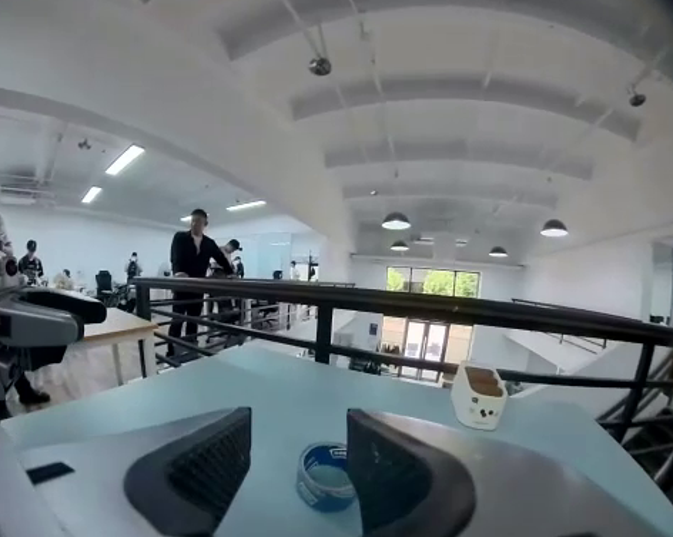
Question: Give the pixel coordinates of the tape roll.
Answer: <325, 477>

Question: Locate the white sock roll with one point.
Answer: The camera can't see the white sock roll from here.

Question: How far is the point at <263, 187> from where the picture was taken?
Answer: 284 cm

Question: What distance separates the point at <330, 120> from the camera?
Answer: 355 cm

